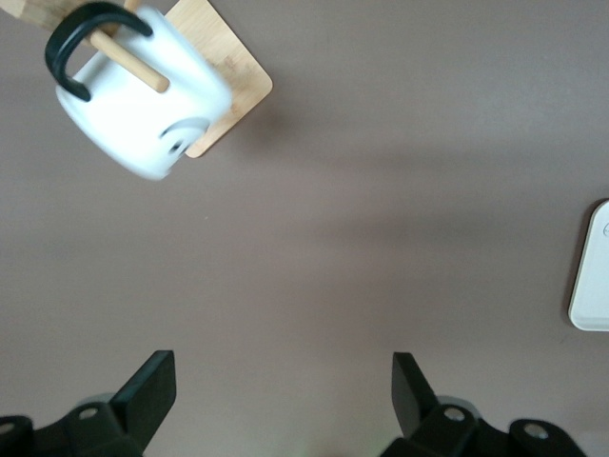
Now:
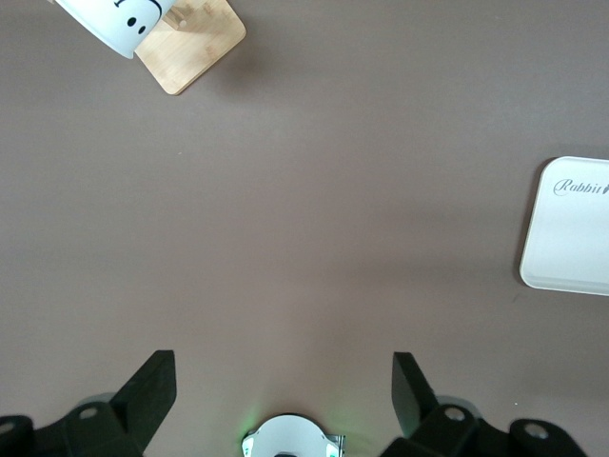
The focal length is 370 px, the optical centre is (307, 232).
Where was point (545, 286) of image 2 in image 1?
[598, 327]
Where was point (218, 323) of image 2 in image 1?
[256, 386]
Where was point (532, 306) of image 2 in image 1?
[580, 346]
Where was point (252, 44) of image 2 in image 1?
[278, 97]
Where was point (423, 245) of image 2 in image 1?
[469, 294]
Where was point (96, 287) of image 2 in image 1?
[123, 360]
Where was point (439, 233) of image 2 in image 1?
[485, 282]
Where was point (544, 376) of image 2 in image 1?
[594, 413]
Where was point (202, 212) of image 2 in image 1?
[233, 278]
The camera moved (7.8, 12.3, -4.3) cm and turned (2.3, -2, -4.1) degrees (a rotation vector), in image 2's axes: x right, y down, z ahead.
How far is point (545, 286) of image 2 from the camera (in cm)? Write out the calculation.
In image 1: (598, 327)
Lens distortion: small
With the camera's turn undone = (598, 327) rotated by (-2.3, 2, 4.1) degrees = (615, 368)
Disparity in y = 368 - 286 = 82 px
Pixels from centre = 368 - 232 = 136 px
Depth = (focal length * move down - pixels from centre * move ahead) / disparity = (370 * 12.3 - 136 * (-4.3)) / 82 = (4551 - (-584.8)) / 82 = 5135.8 / 82 = 62.6 cm
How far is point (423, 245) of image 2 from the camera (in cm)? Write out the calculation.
In image 1: (469, 294)
Lens distortion: small
With the camera's turn undone = (469, 294) rotated by (-2.3, 2, 4.1) degrees = (481, 323)
Disparity in y = 323 - 245 = 78 px
Pixels from centre = 323 - 232 = 91 px
Depth = (focal length * move down - pixels from centre * move ahead) / disparity = (370 * 12.3 - 91 * (-4.3)) / 78 = (4551 - (-391.3)) / 78 = 4942.3 / 78 = 63.4 cm
